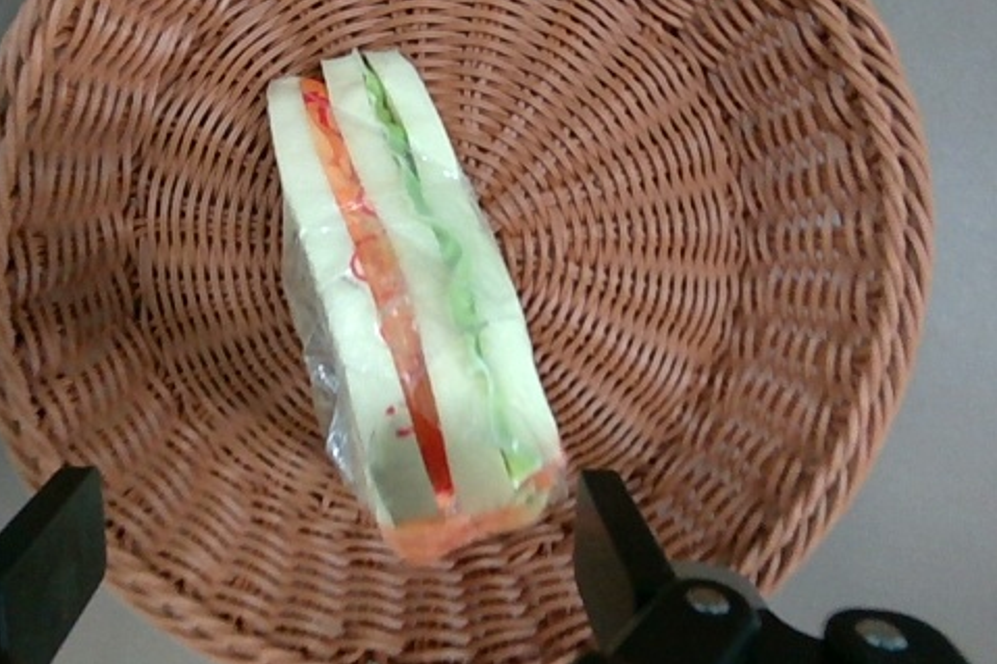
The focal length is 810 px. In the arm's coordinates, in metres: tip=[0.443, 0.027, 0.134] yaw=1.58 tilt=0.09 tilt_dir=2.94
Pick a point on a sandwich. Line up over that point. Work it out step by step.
Sandwich: pixel (400, 321)
Where the gripper would land: (350, 444)
Offset right in the image ~ 0.012 m
Offset up in the image ~ 0.026 m
Image right, in the arm's axes = (cos(yaw), sin(yaw)) = (cos(1.58), sin(1.58)) = (-0.009, 1.000)
Image up, in the arm's axes = (-sin(yaw), cos(yaw)) = (-1.000, -0.009)
Move = offset right * image right + offset up * image up = 0.012 * (-0.009, 1.000) + 0.026 * (-1.000, -0.009) = (-0.026, 0.012) m
Goal = tip + move = (0.443, 0.027) + (-0.026, 0.012) = (0.417, 0.039) m
Distance to move = sqrt((-0.026)**2 + 0.012**2) = 0.029 m
Lined up already (within 0.02 m)? 0.029 >= 0.02, so no
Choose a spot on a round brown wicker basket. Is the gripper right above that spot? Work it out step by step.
Round brown wicker basket: pixel (712, 130)
Where the gripper would land: (350, 444)
Offset right in the image ~ 0.123 m
Offset up in the image ~ 0.075 m
Image right, in the arm's axes = (cos(yaw), sin(yaw)) = (cos(1.58), sin(1.58)) = (-0.009, 1.000)
Image up, in the arm's axes = (-sin(yaw), cos(yaw)) = (-1.000, -0.009)
Move = offset right * image right + offset up * image up = 0.123 * (-0.009, 1.000) + 0.075 * (-1.000, -0.009) = (-0.076, 0.122) m
Goal = tip + move = (0.443, 0.027) + (-0.076, 0.122) = (0.367, 0.149) m
Distance to move = sqrt((-0.076)**2 + 0.122**2) = 0.144 m
Lined up (within 0.02 m)? 0.144 >= 0.02, so no
